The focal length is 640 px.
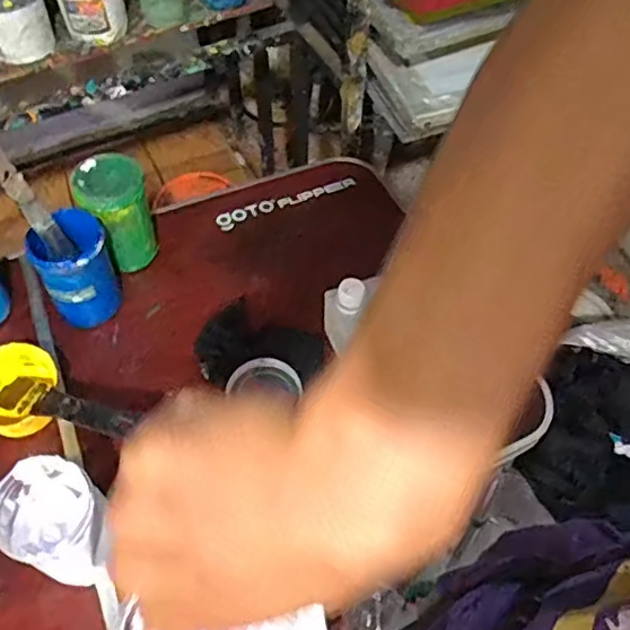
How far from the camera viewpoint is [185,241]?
1020 millimetres

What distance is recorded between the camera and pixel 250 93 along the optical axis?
5.581ft

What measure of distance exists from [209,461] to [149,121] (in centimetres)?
188.8

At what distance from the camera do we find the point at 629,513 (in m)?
1.132

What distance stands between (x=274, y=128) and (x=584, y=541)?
1.467 m

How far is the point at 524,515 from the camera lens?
3.999 feet

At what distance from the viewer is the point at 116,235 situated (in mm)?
905

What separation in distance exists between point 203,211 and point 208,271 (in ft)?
0.354

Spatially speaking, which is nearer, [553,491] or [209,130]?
[553,491]

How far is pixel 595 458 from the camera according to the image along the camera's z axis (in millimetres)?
1184

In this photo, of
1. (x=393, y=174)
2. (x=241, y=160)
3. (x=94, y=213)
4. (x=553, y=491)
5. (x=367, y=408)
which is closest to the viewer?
(x=367, y=408)

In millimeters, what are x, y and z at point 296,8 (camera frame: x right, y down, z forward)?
(-35, -573, 1158)

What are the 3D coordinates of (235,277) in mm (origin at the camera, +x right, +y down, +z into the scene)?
(-128, -61, 1018)

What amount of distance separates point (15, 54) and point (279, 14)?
49.1 centimetres

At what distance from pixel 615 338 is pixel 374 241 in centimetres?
56.8

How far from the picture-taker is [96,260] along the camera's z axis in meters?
0.830

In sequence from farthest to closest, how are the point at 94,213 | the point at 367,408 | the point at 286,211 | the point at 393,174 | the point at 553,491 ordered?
the point at 393,174 > the point at 553,491 > the point at 286,211 > the point at 94,213 > the point at 367,408

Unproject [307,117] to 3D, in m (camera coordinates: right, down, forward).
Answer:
(-0.021, -0.539, 1.714)

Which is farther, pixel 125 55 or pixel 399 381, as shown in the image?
pixel 125 55

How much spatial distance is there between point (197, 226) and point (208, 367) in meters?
0.264

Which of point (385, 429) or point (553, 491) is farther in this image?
point (553, 491)

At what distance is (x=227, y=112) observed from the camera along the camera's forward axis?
1.903m

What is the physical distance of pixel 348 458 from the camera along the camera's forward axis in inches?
7.28
